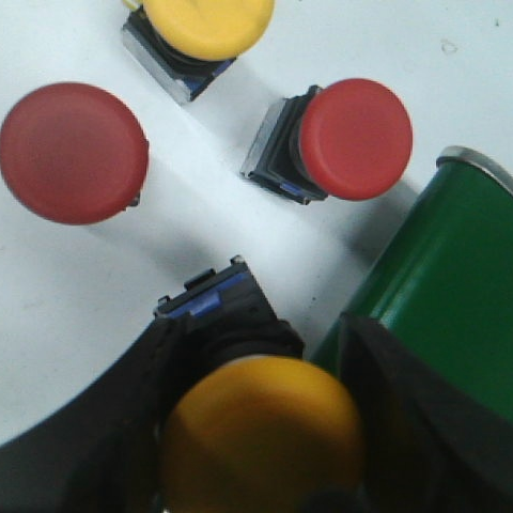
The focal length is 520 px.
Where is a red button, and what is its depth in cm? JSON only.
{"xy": [73, 144], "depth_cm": 14.0}
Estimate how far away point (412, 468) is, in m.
0.083
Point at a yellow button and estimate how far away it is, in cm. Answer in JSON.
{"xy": [206, 29], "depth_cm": 14.9}
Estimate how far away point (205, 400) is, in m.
0.097
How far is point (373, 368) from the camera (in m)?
0.103
